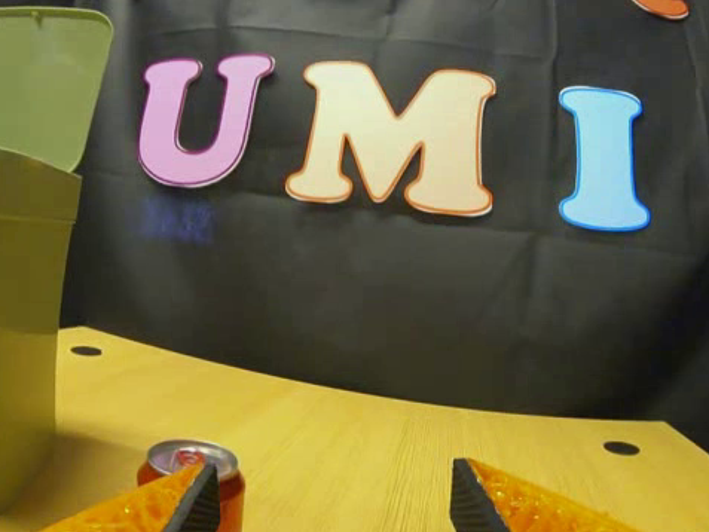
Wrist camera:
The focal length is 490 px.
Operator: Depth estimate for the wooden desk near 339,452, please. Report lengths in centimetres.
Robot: 49.8 centimetres
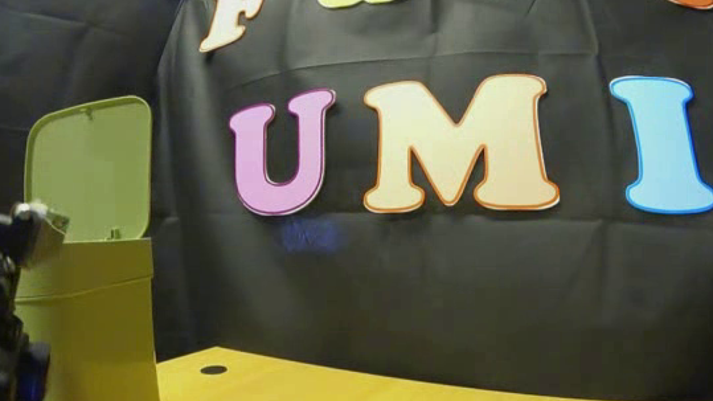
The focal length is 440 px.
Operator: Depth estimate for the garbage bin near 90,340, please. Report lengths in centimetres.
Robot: 27.7 centimetres
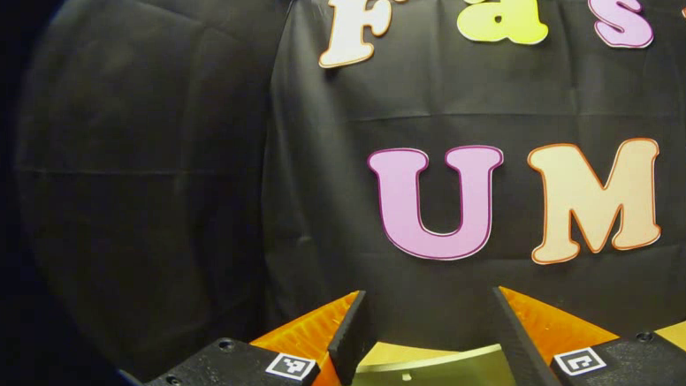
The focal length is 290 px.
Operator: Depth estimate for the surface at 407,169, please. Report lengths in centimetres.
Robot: 60.7 centimetres
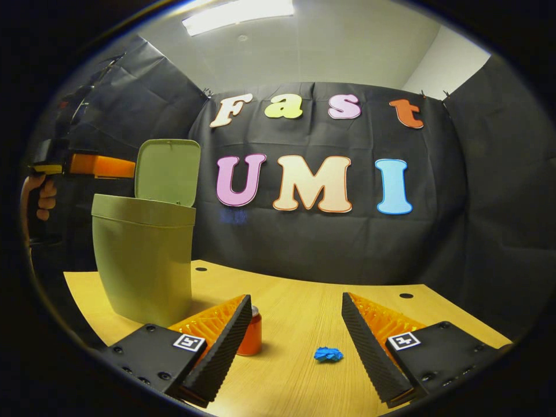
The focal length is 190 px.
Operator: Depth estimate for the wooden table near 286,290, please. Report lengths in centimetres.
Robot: 61.0 centimetres
